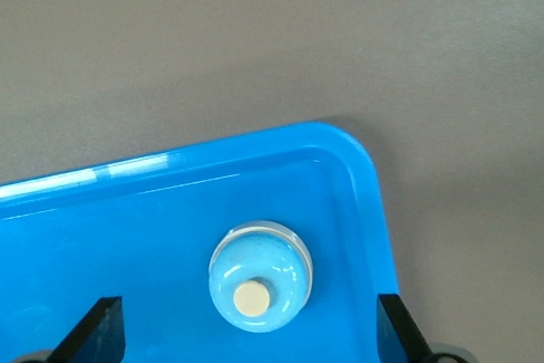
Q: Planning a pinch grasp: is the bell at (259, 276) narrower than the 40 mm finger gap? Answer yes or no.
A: no
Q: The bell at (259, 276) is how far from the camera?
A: 238 mm
